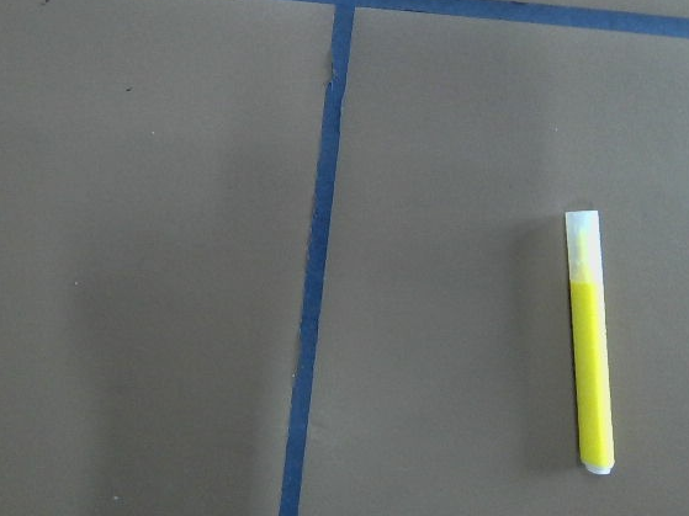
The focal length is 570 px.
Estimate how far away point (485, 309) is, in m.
0.30
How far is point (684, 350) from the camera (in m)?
0.29
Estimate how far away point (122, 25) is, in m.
0.30
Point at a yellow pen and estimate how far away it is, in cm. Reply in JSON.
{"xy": [587, 291], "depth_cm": 29.1}
